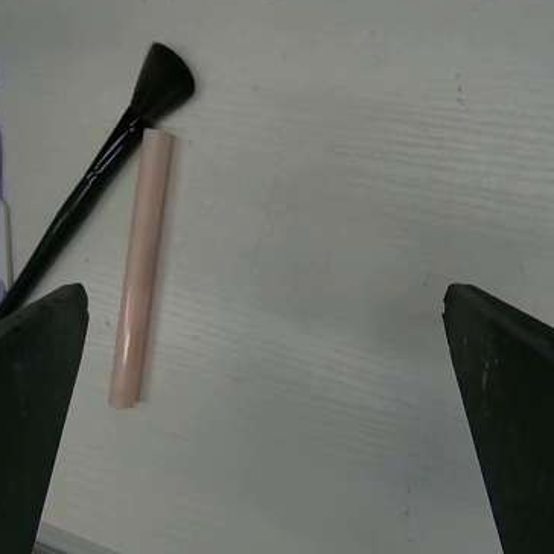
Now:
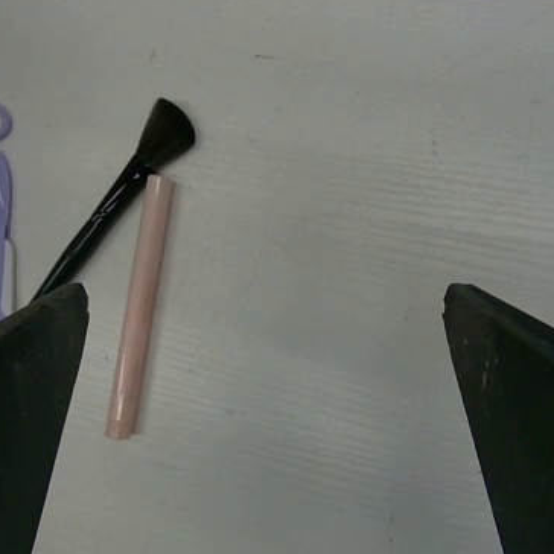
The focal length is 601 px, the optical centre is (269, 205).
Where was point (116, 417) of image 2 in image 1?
[119, 386]
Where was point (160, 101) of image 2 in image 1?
[155, 46]
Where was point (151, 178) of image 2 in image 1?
[147, 133]
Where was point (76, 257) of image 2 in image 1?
[72, 218]
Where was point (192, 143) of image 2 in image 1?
[191, 93]
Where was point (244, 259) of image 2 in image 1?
[250, 219]
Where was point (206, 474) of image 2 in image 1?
[214, 443]
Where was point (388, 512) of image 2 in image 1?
[405, 485]
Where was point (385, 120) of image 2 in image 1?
[405, 65]
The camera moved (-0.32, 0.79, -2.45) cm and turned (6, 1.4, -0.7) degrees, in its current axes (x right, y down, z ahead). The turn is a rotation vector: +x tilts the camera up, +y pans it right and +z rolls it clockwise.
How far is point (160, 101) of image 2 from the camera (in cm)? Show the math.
Same point in image 1: (155, 46)
Lens distortion: small
Without the rotation = (155, 46) rotated by (-6, -1.4, 0.7) degrees = (144, 110)
Parallax in x = 144 − 160 = -16 px
Pixels from centre = 144 − 269 = -125 px
Depth = (focal length × move right − pixels from centre × move ahead) / parallax = (601 × (-0.32) − (-125) × (-2.45)) / (-16) = (-192.32 − 306.25) / (-16) = -498.57 / (-16) = 31.2 cm
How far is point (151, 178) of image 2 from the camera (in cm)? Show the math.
Same point in image 1: (147, 133)
Lens distortion: small
Without the rotation = (147, 133) rotated by (-6, -1.4, 0.7) degrees = (133, 195)
Parallax in x = 133 − 151 = -18 px
Pixels from centre = 133 − 269 = -136 px
Depth = (focal length × move right − pixels from centre × move ahead) / parallax = (601 × (-0.32) − (-136) × (-2.45)) / (-18) = (-192.32 − 333.2) / (-18) = -525.52 / (-18) = 29.2 cm
